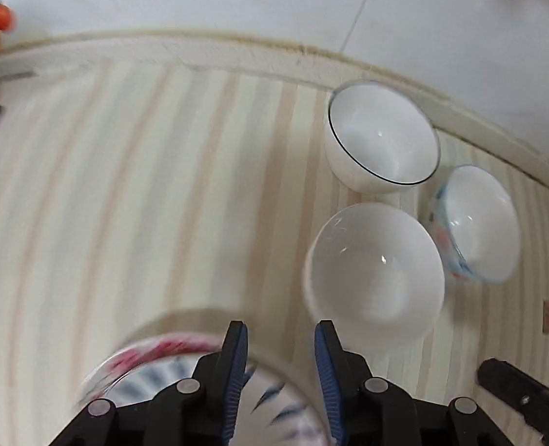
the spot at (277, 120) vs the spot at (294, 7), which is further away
the spot at (277, 120)
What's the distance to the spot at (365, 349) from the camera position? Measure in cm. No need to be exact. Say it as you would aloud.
twenty-one centimetres
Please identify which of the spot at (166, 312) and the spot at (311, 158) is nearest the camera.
the spot at (166, 312)
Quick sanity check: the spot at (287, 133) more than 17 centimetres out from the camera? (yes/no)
yes
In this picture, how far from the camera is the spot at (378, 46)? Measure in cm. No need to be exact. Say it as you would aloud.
twenty-six centimetres
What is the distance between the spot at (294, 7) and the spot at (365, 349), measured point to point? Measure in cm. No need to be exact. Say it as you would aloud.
thirty-one centimetres
